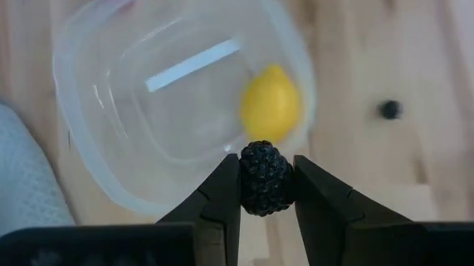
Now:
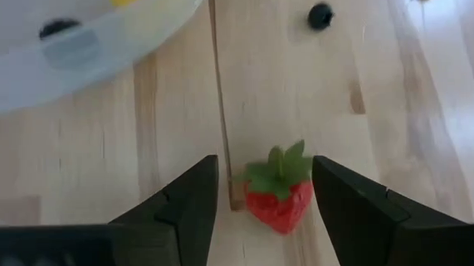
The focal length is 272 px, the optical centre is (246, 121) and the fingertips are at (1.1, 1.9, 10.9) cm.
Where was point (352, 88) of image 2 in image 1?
[416, 162]
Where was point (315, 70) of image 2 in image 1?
[386, 150]
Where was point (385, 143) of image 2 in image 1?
[448, 207]
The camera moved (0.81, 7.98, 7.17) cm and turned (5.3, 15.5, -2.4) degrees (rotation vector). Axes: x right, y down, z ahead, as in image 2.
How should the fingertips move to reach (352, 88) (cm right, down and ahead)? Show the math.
In image 1: (416, 162)
Lens distortion: small
With the camera's turn undone = (416, 162) rotated by (-5.3, -15.5, 2.4) degrees = (327, 187)
Shift in y = 187 - 88 = 99 px
Pixels from centre = 187 - 121 = 66 px
Depth = (focal length × move down - pixels from centre × move ahead) / shift = (272 × 7.98 - 66 × 7.17) / 99 = (2170.56 - 473.22) / 99 = 1697.34 / 99 = 17.1 cm
Right of the camera = (x - centre x) × depth / focal length = (352 - 246) × 17.1 / 272 = 6.7 cm
Down from the camera = (y - centre y) × depth / focal length = (88 - 121) × 17.1 / 272 = -2.1 cm
From the fingertips = (right, down, depth) - fingertips = (6.7, -2.1, 17.1) - (1.1, 1.9, 10.9) = (5.6, -4.0, 6.2) cm
Between the fingers? no
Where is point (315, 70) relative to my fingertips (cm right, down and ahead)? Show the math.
In image 1: (386, 150)
Lens distortion: small
With the camera's turn undone = (386, 150) rotated by (-5.3, -15.5, 2.4) degrees = (302, 176)
Shift in y = 176 - 70 = 106 px
Pixels from centre = 176 - 121 = 55 px
Depth = (focal length × move down - pixels from centre × move ahead) / shift = (272 × 7.98 - 55 × 7.17) / 106 = (2170.56 - 394.35) / 106 = 1776.21 / 106 = 16.8 cm
Right of the camera = (x - centre x) × depth / focal length = (315 - 246) × 16.8 / 272 = 4.3 cm
Down from the camera = (y - centre y) × depth / focal length = (70 - 121) × 16.8 / 272 = -3.2 cm
From the fingertips = (right, down, depth) - fingertips = (4.3, -3.2, 16.8) - (1.1, 1.9, 10.9) = (3.2, -5.1, 5.9) cm
Between the fingers? no
